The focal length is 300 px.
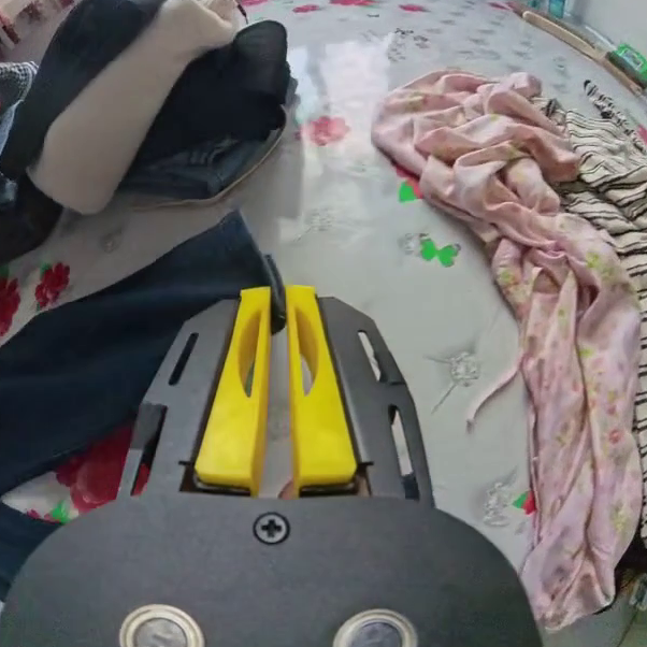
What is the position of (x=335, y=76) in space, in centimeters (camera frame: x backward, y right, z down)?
(-45.5, 4.6, -46.0)

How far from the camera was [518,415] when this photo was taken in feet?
0.924

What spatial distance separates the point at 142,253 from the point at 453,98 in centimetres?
55.8

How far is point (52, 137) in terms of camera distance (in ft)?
0.706

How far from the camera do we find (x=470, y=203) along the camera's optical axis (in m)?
0.312

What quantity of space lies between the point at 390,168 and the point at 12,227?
0.645 metres

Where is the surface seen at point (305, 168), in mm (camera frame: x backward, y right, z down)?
(-382, -18, -214)

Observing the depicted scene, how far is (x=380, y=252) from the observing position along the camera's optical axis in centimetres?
33.9

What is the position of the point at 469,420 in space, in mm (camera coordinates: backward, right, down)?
(-283, 148, 97)

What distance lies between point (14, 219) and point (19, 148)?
0.171m

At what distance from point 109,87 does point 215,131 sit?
15.4cm

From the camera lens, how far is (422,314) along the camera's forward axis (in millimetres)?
316

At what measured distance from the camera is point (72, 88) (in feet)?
0.604

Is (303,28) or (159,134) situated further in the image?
(303,28)

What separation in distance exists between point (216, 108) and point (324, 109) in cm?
20.0

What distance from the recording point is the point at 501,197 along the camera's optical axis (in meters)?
0.303

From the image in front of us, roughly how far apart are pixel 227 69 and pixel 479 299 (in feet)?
1.374

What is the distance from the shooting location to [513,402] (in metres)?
0.286

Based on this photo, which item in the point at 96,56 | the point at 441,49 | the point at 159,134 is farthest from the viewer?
the point at 441,49

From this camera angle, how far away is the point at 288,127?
41.2 centimetres

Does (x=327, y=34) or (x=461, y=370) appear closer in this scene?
(x=461, y=370)

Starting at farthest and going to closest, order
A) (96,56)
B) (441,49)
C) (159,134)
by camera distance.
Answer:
(441,49), (159,134), (96,56)

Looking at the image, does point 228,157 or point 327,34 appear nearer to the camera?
point 228,157
